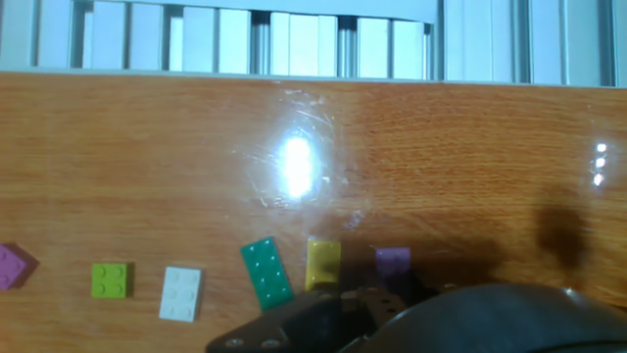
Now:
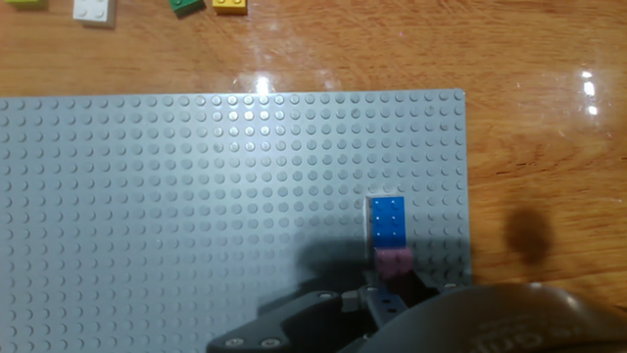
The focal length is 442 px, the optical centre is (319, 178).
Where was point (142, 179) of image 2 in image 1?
out of view
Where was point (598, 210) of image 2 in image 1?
out of view
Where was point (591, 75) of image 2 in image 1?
out of view
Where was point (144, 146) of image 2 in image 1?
out of view
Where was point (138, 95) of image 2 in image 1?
out of view
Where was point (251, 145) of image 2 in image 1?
out of view
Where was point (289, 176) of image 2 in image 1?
out of view
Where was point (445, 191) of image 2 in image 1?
out of view
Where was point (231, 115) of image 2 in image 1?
out of view
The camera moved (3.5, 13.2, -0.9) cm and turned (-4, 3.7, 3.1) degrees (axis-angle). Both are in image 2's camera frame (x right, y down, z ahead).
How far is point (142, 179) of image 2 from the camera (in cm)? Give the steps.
Same point in image 1: out of view, so can't triangulate
Depth by eye ≈ 22.4 cm
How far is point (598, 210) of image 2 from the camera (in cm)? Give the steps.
Same point in image 1: out of view, so can't triangulate
Depth by eye ≈ 24.6 cm
